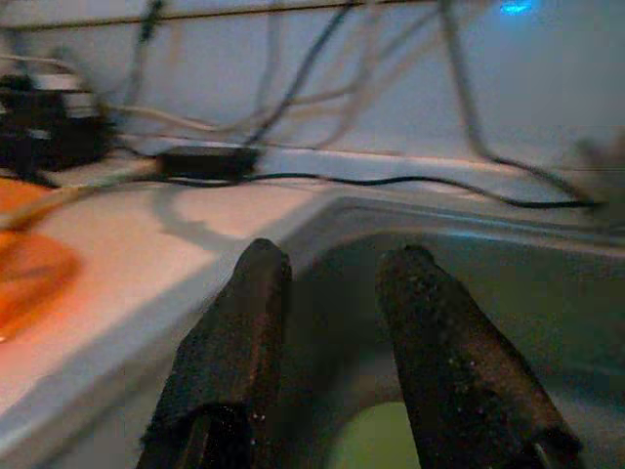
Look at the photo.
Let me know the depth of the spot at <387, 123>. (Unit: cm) The distance between the lens and the spot at <387, 123> is 43.8 cm.
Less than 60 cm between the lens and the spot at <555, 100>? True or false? True.
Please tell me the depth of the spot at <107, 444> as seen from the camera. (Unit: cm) The camera is separated from the spot at <107, 444> by 16.0 cm.
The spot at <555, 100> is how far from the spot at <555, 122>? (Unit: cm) Measured in 3D, the distance from the spot at <555, 122> to the spot at <555, 100> is 2.1 cm.
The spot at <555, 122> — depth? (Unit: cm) The z-distance from the camera to the spot at <555, 122> is 36.5 cm.
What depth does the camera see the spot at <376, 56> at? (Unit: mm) The estimated depth of the spot at <376, 56> from the camera is 403 mm.
